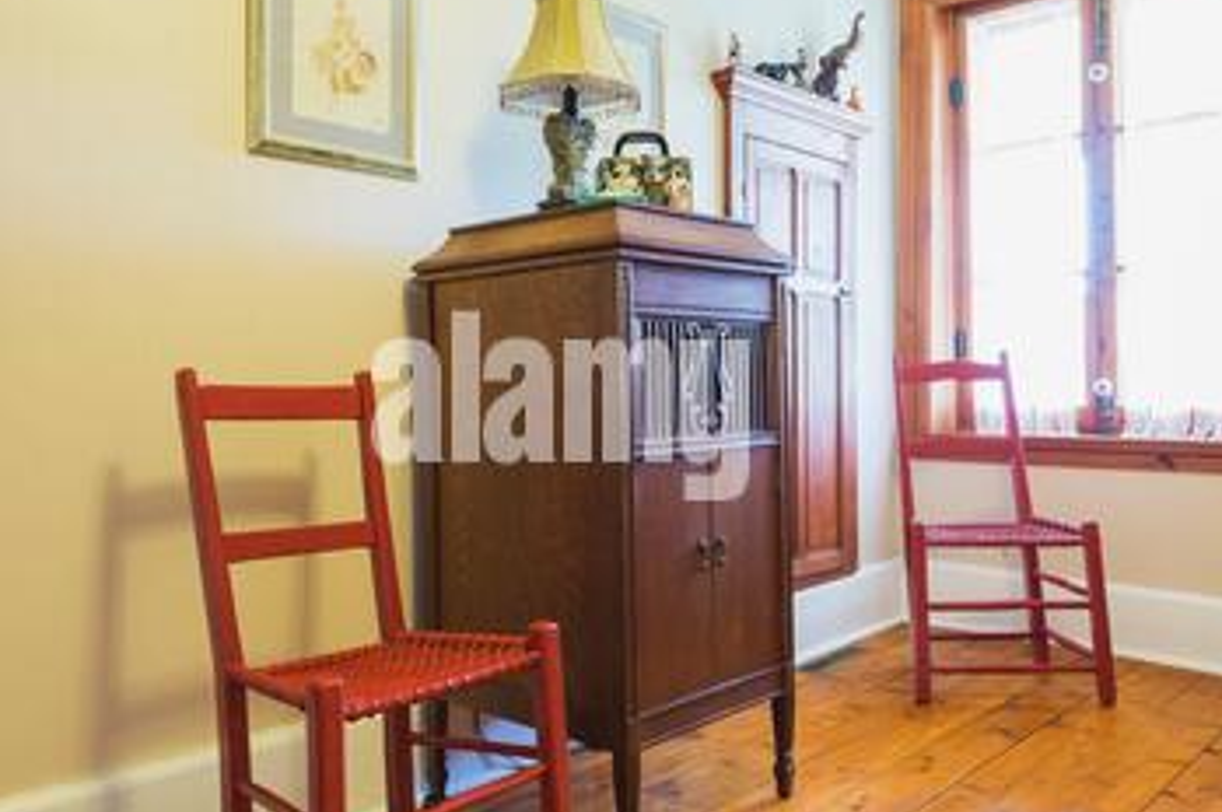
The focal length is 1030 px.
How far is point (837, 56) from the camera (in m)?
3.234
